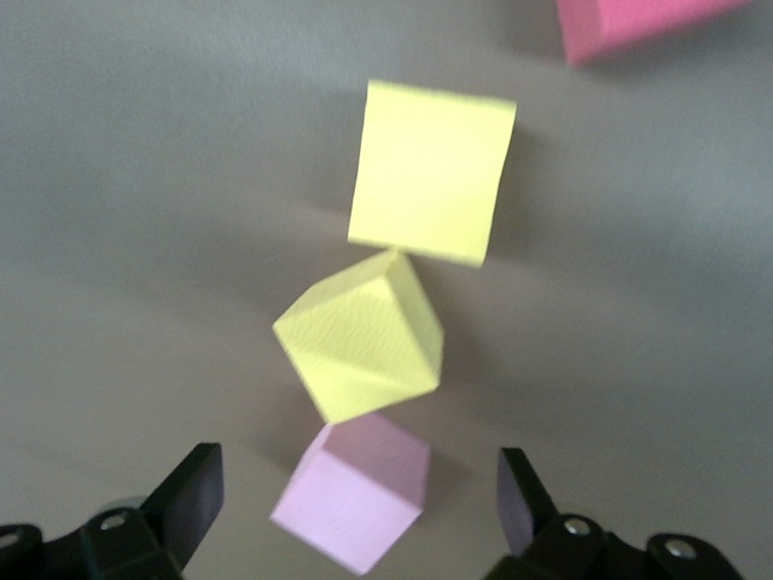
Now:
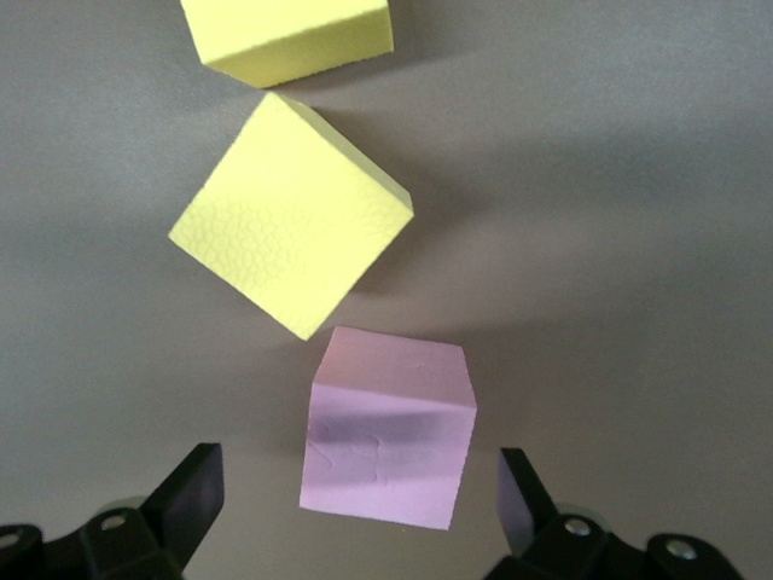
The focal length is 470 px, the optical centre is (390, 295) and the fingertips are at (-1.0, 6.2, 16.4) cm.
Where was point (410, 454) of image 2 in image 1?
[362, 519]
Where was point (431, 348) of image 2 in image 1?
[408, 441]
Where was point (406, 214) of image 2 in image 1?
[429, 381]
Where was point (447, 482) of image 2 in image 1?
[378, 546]
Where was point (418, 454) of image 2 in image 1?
[367, 521]
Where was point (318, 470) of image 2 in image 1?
[294, 501]
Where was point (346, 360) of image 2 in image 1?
[347, 433]
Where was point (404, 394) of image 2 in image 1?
[377, 480]
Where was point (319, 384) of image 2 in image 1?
[324, 452]
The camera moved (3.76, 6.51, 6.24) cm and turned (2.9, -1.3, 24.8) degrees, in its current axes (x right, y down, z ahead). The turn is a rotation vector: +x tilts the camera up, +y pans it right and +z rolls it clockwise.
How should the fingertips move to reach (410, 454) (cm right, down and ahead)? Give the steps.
In image 1: (362, 519)
Lens distortion: small
With the camera's turn undone = (362, 519) rotated by (-2.9, 1.3, -24.8) degrees = (476, 537)
Disparity in y = 537 - 454 = 83 px
Pixels from centre = 537 - 295 = 242 px
Depth = (focal length * move down - pixels from centre * move ahead) / disparity = (470 * 6.51 - 242 * 6.24) / 83 = (3059.7 - 1510.08) / 83 = 1549.62 / 83 = 18.7 cm
Right of the camera = (x - centre x) * depth / focal length = (410 - 390) * 18.7 / 470 = 0.8 cm
Down from the camera = (y - centre y) * depth / focal length = (454 - 295) * 18.7 / 470 = 6.3 cm
From the fingertips = (right, down, depth) - fingertips = (0.8, 6.3, 18.7) - (-1.0, 6.2, 16.4) = (1.8, 0.1, 2.3) cm
Between the fingers? no
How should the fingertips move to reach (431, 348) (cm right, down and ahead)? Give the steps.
In image 1: (408, 441)
Lens distortion: small
With the camera's turn undone = (408, 441) rotated by (-2.9, 1.3, -24.8) degrees = (485, 443)
Disparity in y = 443 - 348 = 95 px
Pixels from centre = 443 - 295 = 148 px
Depth = (focal length * move down - pixels from centre * move ahead) / disparity = (470 * 6.51 - 148 * 6.24) / 95 = (3059.7 - 923.52) / 95 = 2136.18 / 95 = 22.5 cm
Right of the camera = (x - centre x) * depth / focal length = (431 - 390) * 22.5 / 470 = 2.0 cm
Down from the camera = (y - centre y) * depth / focal length = (348 - 295) * 22.5 / 470 = 2.5 cm
From the fingertips = (right, down, depth) - fingertips = (2.0, 2.5, 22.5) - (-1.0, 6.2, 16.4) = (3.0, -3.7, 6.1) cm
Between the fingers? no
